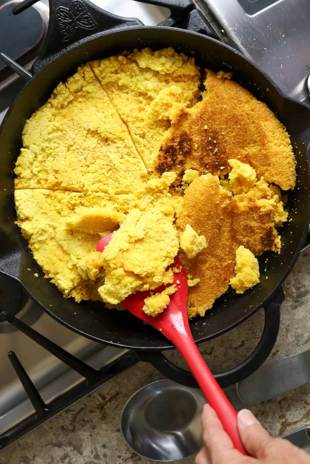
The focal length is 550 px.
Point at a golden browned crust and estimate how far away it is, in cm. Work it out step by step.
Position in the image: (222, 235)
Endpoints: (190, 317), (259, 182)
Span in pixels = √((259 − 190)² + (317 − 182)²) = 152 px
Actual span ≈ 14.5 cm
Distance = focal length × actual span / span in pixels = 550 × 14.5 / 152 = 52.5 cm
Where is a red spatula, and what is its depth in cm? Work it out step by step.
Position in the image: (185, 343)
Endpoints: (111, 233), (245, 454)
Span in pixels = √((245 − 111)² + (454 − 233)²) = 258 px
Actual span ≈ 23.9 cm
Distance = focal length × actual span / span in pixels = 550 × 23.9 / 258 = 50.9 cm
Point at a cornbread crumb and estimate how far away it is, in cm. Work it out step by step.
Position in the image: (245, 270)
Endpoints: (243, 293), (246, 248)
Span in pixels = √((246 − 243)² + (293 − 248)²) = 45 px
Actual span ≈ 4.2 cm
Distance = focal length × actual span / span in pixels = 550 × 4.2 / 45 = 51.3 cm
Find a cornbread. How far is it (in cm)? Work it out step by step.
Position in the image: (152, 180)
Endpoints: (17, 185), (293, 178)
Span in pixels = √((293 − 17)² + (185 − 178)²) = 276 px
Actual span ≈ 26.7 cm
Distance = focal length × actual span / span in pixels = 550 × 26.7 / 276 = 53.2 cm
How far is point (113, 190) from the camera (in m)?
0.525
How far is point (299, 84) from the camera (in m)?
0.577
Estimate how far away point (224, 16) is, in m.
0.567
